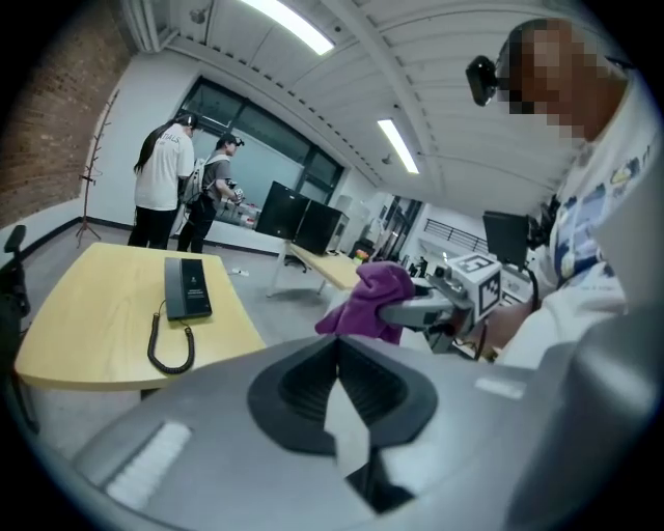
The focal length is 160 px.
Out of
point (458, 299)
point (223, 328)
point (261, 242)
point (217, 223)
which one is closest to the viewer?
point (458, 299)

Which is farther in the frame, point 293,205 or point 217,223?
point 217,223

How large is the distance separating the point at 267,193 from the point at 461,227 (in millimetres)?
7645

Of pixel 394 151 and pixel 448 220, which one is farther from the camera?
pixel 448 220

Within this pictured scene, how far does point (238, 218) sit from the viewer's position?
98.88 inches

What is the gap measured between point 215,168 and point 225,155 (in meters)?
0.22

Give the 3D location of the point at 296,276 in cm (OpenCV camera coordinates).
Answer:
(-60.6, 25.7, 261.0)

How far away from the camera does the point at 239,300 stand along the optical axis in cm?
46.3

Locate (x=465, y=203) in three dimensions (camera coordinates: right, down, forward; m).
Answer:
(2.719, -1.175, 2.512)

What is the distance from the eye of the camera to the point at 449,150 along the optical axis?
5.275ft

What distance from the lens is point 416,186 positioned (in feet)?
10.28

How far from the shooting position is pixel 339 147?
2.80 m

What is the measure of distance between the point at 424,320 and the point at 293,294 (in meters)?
2.00

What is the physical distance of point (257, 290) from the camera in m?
1.75

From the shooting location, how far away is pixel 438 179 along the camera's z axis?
7.413ft

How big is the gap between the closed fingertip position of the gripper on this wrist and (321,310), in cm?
190.2

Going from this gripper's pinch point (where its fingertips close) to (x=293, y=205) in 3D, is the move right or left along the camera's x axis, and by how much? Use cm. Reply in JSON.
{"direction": "left", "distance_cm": 35.1}

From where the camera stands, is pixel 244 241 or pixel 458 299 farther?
pixel 244 241

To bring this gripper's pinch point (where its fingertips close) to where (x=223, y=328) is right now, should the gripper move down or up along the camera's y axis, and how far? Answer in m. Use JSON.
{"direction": "down", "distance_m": 0.119}

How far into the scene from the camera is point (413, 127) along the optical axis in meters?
1.37

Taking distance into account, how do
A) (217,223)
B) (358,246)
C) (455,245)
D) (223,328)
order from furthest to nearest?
(455,245), (358,246), (217,223), (223,328)

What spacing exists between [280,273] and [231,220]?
4.353 feet

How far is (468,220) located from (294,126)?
752.3 centimetres

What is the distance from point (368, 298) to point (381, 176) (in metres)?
4.35

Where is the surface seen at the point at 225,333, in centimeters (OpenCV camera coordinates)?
(-26.4, 18.0, 32.5)

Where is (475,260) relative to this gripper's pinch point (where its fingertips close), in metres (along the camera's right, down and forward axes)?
(0.217, -0.054, 0.084)

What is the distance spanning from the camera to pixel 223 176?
3.925ft
